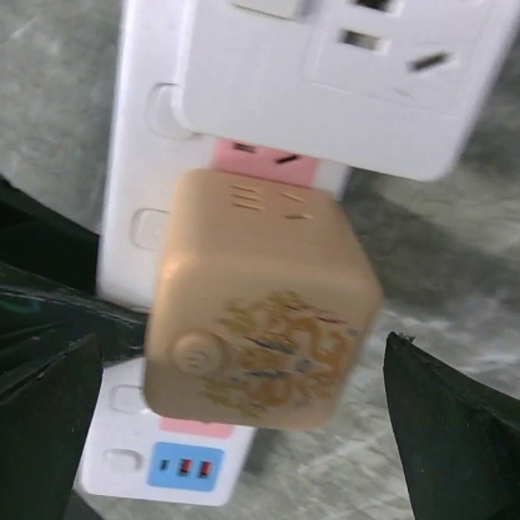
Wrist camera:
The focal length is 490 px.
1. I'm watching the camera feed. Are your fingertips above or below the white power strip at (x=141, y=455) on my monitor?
above
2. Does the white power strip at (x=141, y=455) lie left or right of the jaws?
left
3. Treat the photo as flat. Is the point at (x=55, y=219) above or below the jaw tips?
above
